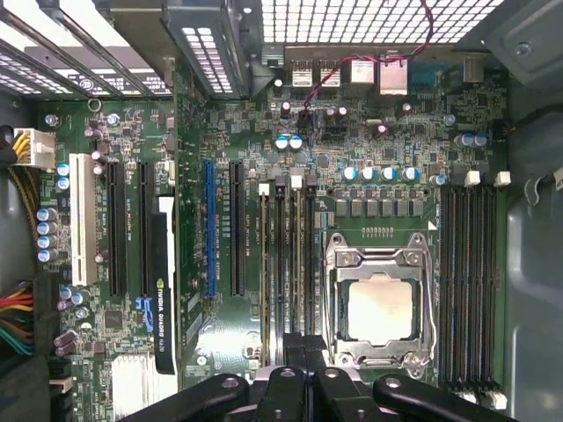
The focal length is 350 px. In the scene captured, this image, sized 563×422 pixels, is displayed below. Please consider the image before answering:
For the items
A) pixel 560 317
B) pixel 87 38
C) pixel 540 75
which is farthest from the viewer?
pixel 560 317

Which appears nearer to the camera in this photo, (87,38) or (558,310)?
(87,38)

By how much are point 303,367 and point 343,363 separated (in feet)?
0.403

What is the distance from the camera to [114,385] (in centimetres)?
22.9

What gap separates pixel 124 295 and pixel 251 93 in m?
0.163

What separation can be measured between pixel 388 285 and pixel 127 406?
7.58 inches

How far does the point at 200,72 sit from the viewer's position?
18.6cm

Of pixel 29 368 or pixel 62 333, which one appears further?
pixel 62 333

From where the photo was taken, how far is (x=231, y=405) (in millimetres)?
100

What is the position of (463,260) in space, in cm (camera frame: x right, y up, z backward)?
(12.5, -3.0, -23.7)

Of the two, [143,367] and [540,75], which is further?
[143,367]

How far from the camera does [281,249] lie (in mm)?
237

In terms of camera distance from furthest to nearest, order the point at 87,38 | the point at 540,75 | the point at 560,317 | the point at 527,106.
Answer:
the point at 527,106, the point at 560,317, the point at 540,75, the point at 87,38

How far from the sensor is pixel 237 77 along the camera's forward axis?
0.198 m

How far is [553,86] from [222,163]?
0.650 feet

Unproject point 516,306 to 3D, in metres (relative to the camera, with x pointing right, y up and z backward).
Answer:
(0.160, -0.061, -0.234)

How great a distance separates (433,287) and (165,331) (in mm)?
178

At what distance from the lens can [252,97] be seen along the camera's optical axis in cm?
23.6

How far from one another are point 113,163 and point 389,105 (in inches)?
7.33

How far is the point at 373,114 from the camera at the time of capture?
9.34 inches

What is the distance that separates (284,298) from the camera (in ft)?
0.781

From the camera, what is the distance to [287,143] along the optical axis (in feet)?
0.773

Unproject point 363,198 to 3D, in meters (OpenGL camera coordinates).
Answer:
(0.057, 0.012, -0.239)
